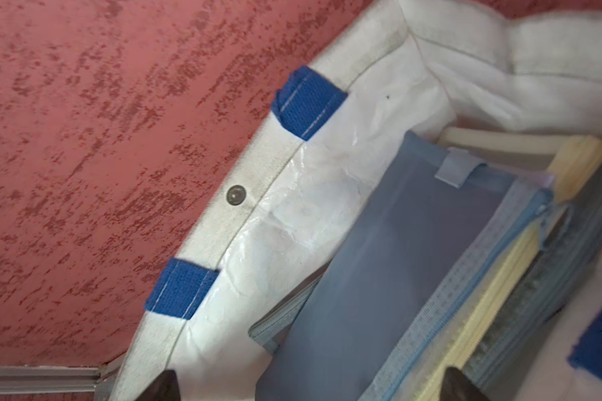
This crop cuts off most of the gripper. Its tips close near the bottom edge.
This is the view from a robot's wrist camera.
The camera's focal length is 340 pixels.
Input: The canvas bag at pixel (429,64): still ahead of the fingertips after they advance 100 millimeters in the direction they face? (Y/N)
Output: Y
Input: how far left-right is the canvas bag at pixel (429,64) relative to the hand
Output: Close to 76 millimeters to the right.
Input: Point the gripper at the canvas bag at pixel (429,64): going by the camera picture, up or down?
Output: Up, toward the canvas bag at pixel (429,64).
